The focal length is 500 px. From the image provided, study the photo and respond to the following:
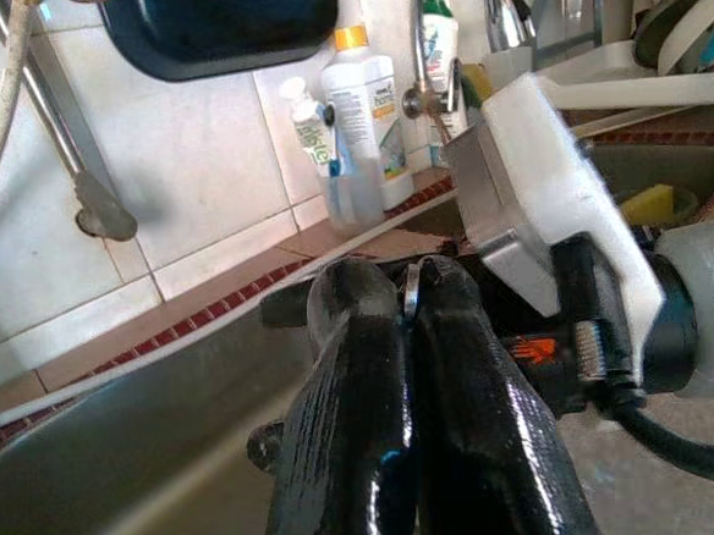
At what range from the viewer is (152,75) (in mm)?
493

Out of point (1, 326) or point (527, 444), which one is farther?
point (1, 326)

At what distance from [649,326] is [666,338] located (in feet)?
0.06

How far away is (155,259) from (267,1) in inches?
11.92

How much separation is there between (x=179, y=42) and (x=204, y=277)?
25.2 cm

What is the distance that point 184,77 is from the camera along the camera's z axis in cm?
51.2

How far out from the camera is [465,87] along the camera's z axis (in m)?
0.72

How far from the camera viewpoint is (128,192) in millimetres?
504

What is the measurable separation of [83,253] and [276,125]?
267mm

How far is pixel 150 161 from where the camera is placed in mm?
514

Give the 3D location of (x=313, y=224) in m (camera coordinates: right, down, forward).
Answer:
(-0.059, -0.058, 0.663)

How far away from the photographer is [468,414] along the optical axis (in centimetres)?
6.1

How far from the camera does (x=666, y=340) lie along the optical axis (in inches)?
5.66

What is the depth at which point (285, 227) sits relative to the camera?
0.64m

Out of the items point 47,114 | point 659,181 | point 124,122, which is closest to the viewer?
point 47,114

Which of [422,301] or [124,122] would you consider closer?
[422,301]

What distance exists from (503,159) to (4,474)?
43.7 cm

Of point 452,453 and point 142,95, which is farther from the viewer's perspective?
point 142,95

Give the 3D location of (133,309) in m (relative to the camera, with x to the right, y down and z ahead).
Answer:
(-0.238, 0.045, 0.526)

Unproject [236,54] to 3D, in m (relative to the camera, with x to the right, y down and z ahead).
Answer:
(-0.128, -0.227, 0.521)

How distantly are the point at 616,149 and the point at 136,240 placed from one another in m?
0.66

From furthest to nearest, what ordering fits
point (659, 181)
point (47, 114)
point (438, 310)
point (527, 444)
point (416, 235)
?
point (659, 181) → point (416, 235) → point (47, 114) → point (438, 310) → point (527, 444)

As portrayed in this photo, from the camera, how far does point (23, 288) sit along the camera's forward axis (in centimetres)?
45.5
